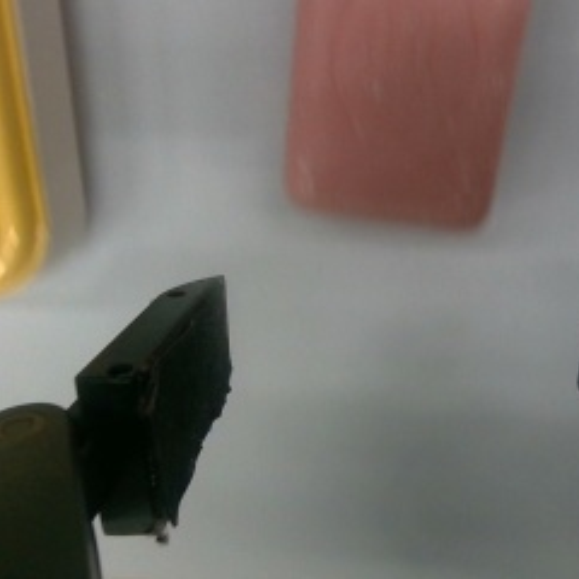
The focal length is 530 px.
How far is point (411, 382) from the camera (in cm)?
17.4
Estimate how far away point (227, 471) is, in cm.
18.8
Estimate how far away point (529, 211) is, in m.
0.15
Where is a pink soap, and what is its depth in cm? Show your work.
Pixel: (406, 63)
Edge pixels: (293, 95), (504, 115)
Size in the image = √((504 − 293)² + (115 − 95)²) = 212 px
Actual size ≈ 4.9 cm
Distance from the camera = focal length × actual size / size in the image = 530 × 4.9 / 212 = 12.2 cm
